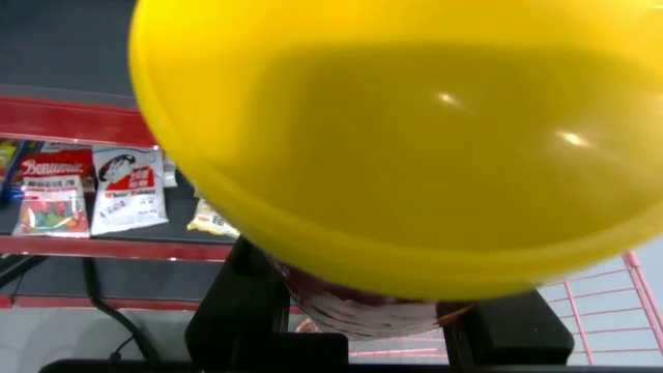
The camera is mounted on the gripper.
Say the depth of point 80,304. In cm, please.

94.3

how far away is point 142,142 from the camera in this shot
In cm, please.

33.1

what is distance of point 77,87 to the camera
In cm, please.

30.4

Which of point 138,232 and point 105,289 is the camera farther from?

point 105,289

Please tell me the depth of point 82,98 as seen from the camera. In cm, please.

30.0

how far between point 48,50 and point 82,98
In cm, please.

7.4

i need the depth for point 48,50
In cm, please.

32.1

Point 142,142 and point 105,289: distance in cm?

84.6

